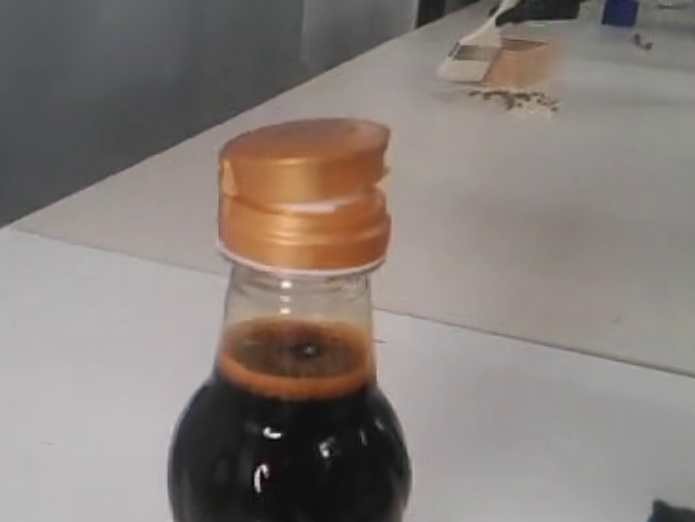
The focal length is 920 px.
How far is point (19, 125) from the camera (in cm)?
134.4
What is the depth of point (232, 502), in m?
0.223
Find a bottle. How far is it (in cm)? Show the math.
Pixel: (287, 464)
Edges: (170, 467), (409, 469)
Apparent span = √((409 − 170)² + (469 − 467)²) = 239 px
Actual span ≈ 6.2 cm
Depth = focal length × actual span / apparent span = 920 × 6.2 / 239 = 23.9 cm
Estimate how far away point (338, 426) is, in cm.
22.5
